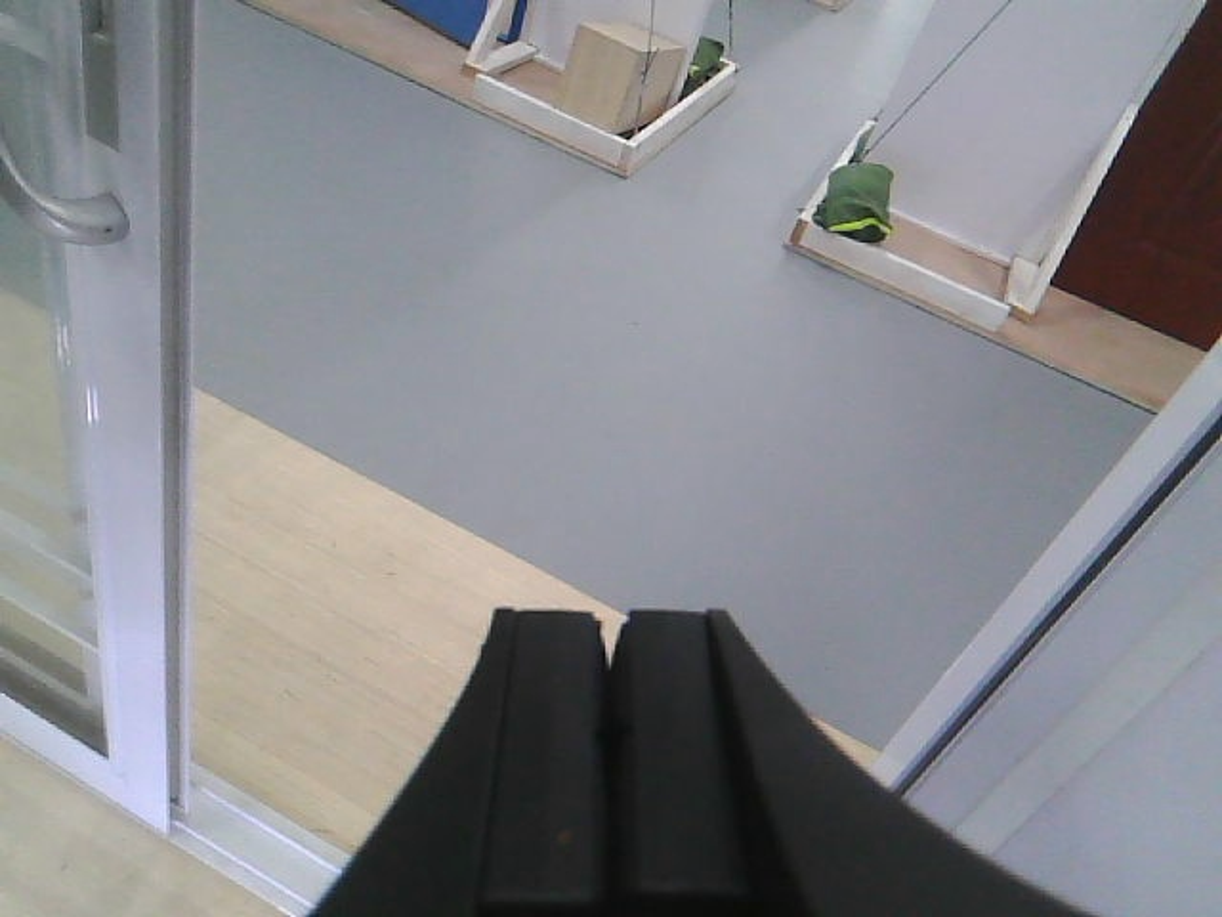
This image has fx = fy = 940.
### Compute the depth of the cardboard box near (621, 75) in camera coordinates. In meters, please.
I'd say 2.75 m.

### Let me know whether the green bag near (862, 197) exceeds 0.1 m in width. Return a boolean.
True

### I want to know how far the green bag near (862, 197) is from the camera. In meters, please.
It's about 2.71 m away.

